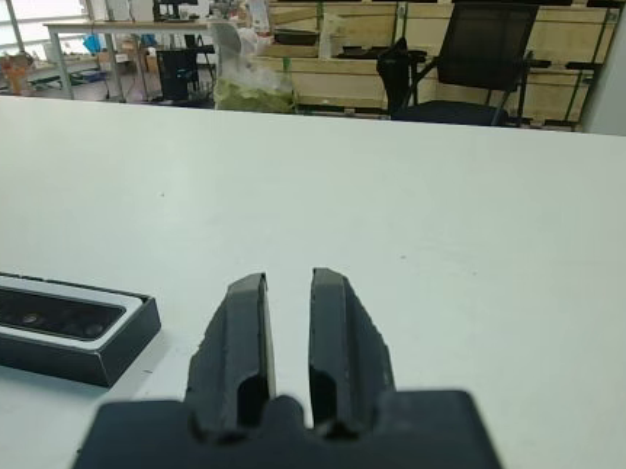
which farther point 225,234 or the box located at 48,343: point 225,234
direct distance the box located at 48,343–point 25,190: 29.3 cm
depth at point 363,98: 249.3 cm
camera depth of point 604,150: 54.4 cm
